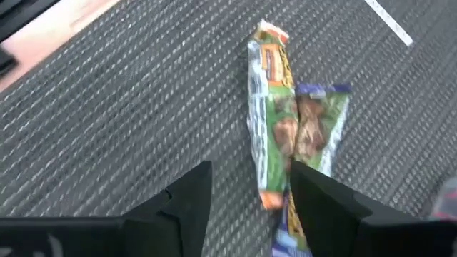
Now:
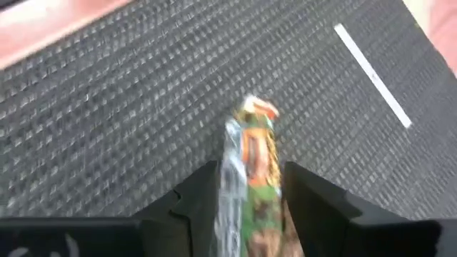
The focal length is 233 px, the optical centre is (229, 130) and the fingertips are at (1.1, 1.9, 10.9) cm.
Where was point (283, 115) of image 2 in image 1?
[293, 40]
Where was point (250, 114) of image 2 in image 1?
[265, 32]
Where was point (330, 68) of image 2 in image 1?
[333, 0]
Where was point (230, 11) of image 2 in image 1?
out of view
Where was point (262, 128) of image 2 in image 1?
[275, 44]
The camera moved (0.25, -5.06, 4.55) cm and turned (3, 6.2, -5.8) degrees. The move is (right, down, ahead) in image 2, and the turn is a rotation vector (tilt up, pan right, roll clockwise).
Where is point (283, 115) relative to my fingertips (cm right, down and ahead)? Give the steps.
In image 1: (293, 40)
Lens distortion: small
Without the rotation = (293, 40) rotated by (-3, -6.2, 5.8) degrees = (273, 61)
Parallax in y = 61 - 115 = -54 px
Pixels from centre = 61 - 130 = -69 px
Depth = (focal length * move down - pixels from centre * move ahead) / parallax = (233 * (-5.06) - (-69) * 4.55) / (-54) = (-1178.98 - (-313.95)) / (-54) = -865.03 / (-54) = 16.0 cm
Right of the camera = (x - centre x) * depth / focal length = (283 - 229) * 16.0 / 233 = 3.7 cm
Down from the camera = (y - centre y) * depth / focal length = (115 - 130) * 16.0 / 233 = -1.0 cm
From the fingertips = (right, down, depth) - fingertips = (3.7, -1.0, 16.0) - (1.1, 1.9, 10.9) = (2.6, -2.9, 5.1) cm
Between the fingers? no
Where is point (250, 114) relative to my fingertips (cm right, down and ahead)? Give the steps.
In image 1: (265, 32)
Lens distortion: small
Without the rotation = (265, 32) rotated by (-3, -6.2, 5.8) degrees = (248, 50)
Parallax in y = 50 - 114 = -64 px
Pixels from centre = 50 - 130 = -80 px
Depth = (focal length * move down - pixels from centre * move ahead) / parallax = (233 * (-5.06) - (-80) * 4.55) / (-64) = (-1178.98 - (-364)) / (-64) = -814.98 / (-64) = 12.7 cm
Right of the camera = (x - centre x) * depth / focal length = (250 - 229) * 12.7 / 233 = 1.1 cm
Down from the camera = (y - centre y) * depth / focal length = (114 - 130) * 12.7 / 233 = -0.9 cm
From the fingertips = (right, down, depth) - fingertips = (1.1, -0.9, 12.7) - (1.1, 1.9, 10.9) = (0.0, -2.8, 1.8) cm
Between the fingers? no
